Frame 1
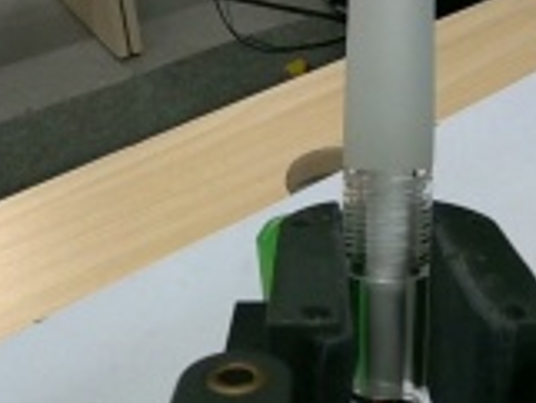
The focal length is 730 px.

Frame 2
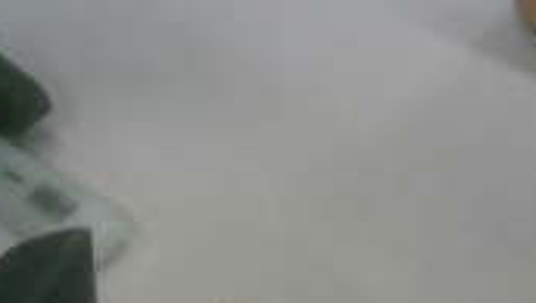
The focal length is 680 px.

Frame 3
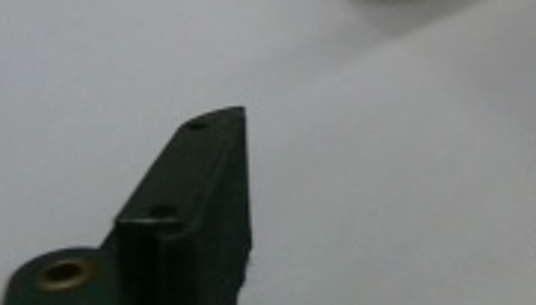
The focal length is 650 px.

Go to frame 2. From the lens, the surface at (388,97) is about 27.5 centimeters away.
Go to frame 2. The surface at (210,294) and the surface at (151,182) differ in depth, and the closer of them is the surface at (210,294).
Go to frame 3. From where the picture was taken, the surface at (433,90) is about 23.6 centimeters away.
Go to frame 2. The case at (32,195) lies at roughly 27.2 centimeters from the camera.
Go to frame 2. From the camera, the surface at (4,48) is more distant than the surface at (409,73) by 6.8 centimeters.
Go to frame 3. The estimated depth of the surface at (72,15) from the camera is 26.9 centimeters.
